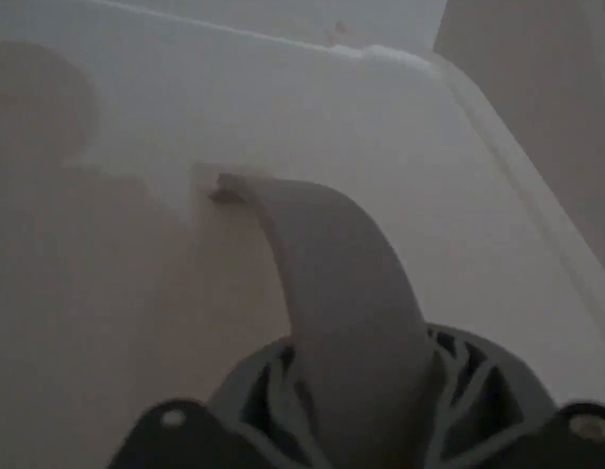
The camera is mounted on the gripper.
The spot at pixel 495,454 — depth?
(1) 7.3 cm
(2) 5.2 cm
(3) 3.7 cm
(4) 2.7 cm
(1)

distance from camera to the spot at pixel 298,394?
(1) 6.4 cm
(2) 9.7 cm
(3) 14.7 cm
(2)

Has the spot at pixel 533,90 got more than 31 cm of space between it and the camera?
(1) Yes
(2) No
(1)

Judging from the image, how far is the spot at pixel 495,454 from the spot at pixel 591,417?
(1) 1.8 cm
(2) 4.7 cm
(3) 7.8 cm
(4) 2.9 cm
(1)

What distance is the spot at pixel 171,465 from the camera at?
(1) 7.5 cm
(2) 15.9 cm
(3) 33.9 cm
(1)

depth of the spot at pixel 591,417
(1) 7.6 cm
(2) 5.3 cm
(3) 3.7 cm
(1)

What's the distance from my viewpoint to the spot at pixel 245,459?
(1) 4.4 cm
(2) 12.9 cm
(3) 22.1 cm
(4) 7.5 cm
(4)

